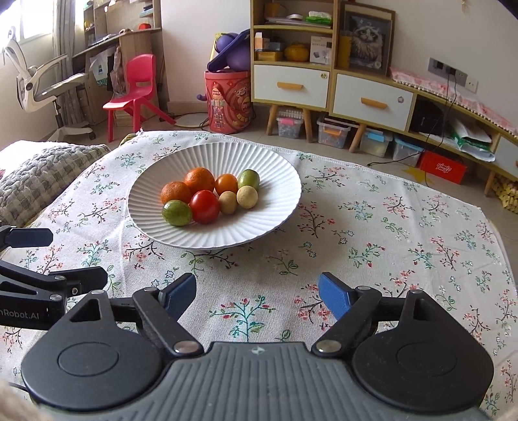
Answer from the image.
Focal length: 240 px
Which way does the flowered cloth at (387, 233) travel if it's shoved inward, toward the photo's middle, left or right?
Left

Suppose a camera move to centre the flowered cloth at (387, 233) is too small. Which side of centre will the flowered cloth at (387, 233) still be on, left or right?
Right

